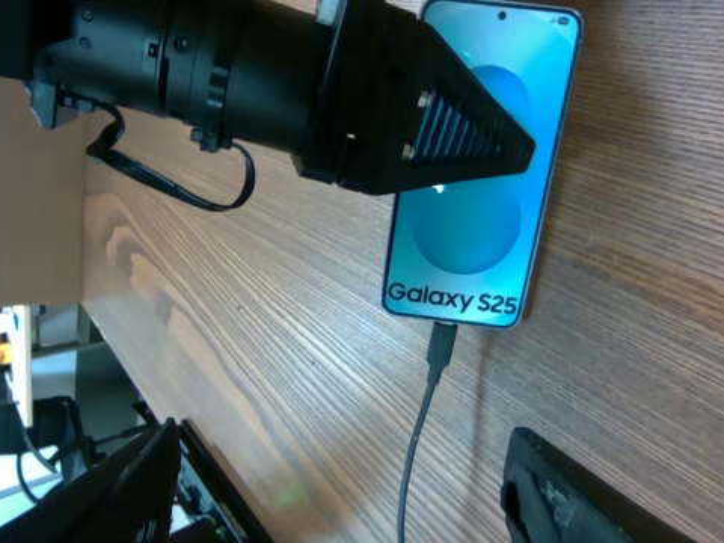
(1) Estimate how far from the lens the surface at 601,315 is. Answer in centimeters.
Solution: 22.1
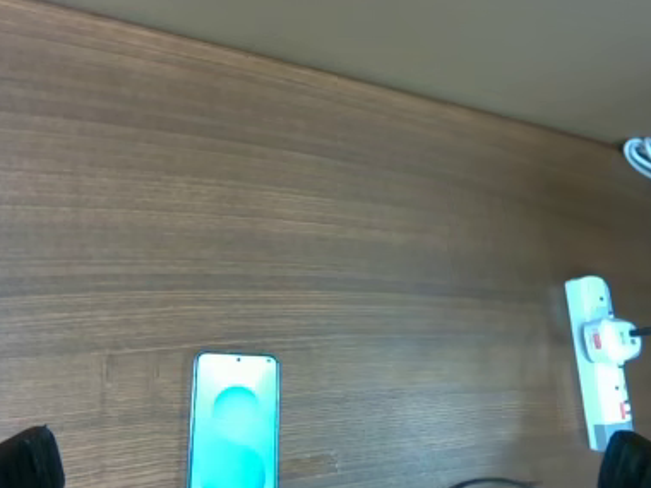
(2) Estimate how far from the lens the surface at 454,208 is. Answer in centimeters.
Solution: 62.6
